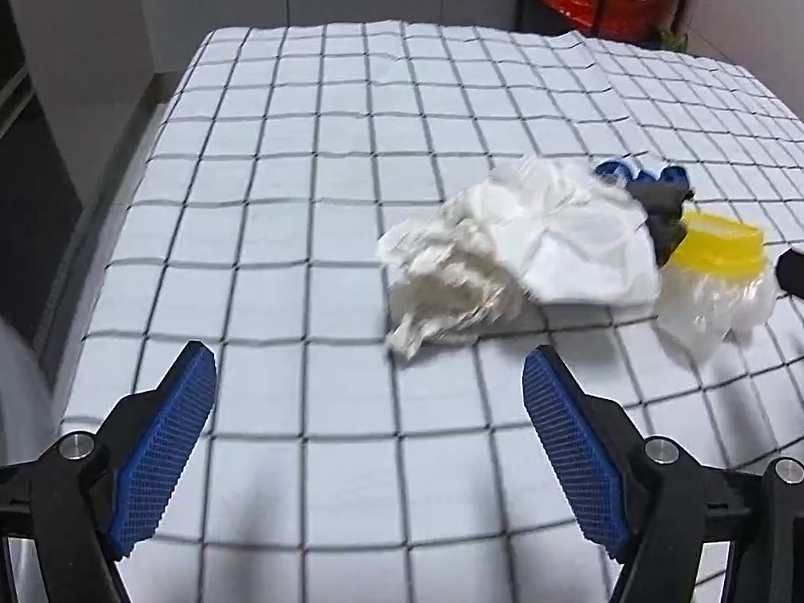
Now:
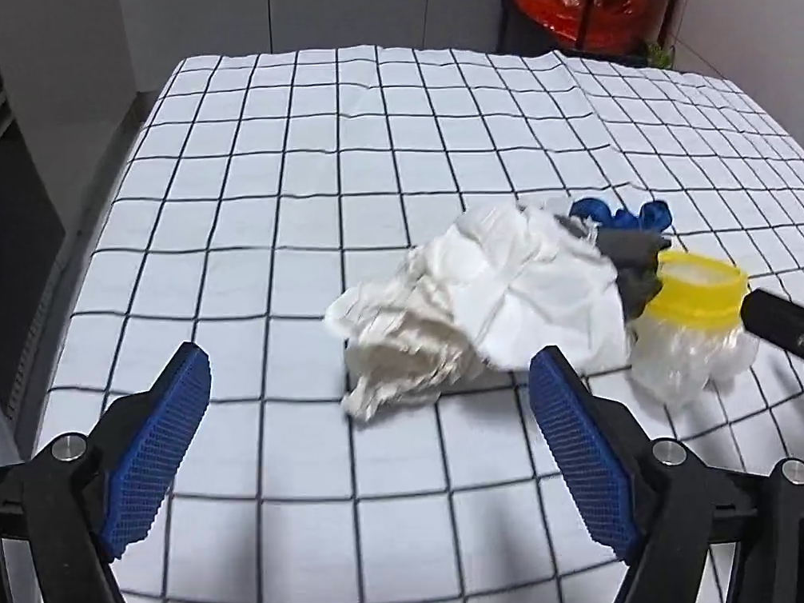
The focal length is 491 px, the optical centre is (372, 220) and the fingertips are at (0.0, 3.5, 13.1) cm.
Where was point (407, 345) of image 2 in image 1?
[453, 278]
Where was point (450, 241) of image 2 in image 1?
[487, 188]
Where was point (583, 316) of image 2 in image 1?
[617, 254]
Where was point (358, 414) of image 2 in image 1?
[402, 351]
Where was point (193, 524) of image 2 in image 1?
[234, 464]
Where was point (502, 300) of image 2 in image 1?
[539, 240]
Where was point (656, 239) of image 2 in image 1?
[681, 189]
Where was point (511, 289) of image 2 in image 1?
[547, 230]
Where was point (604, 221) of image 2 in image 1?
[628, 179]
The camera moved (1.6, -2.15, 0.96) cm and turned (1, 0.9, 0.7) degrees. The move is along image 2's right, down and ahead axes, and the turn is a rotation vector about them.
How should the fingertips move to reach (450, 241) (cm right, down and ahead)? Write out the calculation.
Match in image 1: (487, 188)
Lens distortion: small
Without the rotation = (487, 188) rotated by (-1, -0.9, -0.7) degrees = (478, 195)
Parallax in y = 195 - 241 = -46 px
Pixels from centre = 195 - 220 = -25 px
Depth = (focal length * move down - pixels from centre * move ahead) / parallax = (491 * (-2.15) - (-25) * 0.96) / (-46) = (-1055.65 - (-24)) / (-46) = -1031.65 / (-46) = 22.4 cm
Right of the camera = (x - centre x) * depth / focal length = (450 - 372) * 22.4 / 491 = 3.6 cm
Down from the camera = (y - centre y) * depth / focal length = (241 - 220) * 22.4 / 491 = 1.0 cm
Offset = (right, down, depth) - fingertips = (3.6, 1.0, 22.4) - (0.0, 3.5, 13.1) = (3.6, -2.5, 9.3) cm
Would the fingertips close on that exact spot? no
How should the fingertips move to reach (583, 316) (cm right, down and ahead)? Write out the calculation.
Match in image 1: (617, 254)
Lens distortion: too large to triangulate
Depth by eye ≈ 16.7 cm
Right of the camera ≈ 7.8 cm
Down from the camera ≈ 3.5 cm
Offset = (right, down, depth) - fingertips = (7.8, 3.5, 16.7) - (0.0, 3.5, 13.1) = (7.8, 0.0, 3.6) cm
Would the fingertips close on that exact spot? no
